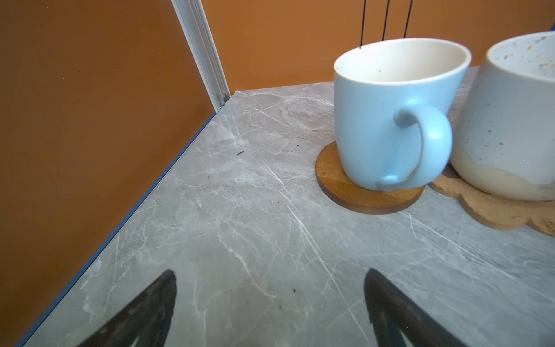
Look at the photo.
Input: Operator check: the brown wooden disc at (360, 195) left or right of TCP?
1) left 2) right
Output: 2
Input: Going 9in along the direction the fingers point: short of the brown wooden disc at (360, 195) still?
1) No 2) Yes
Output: 1
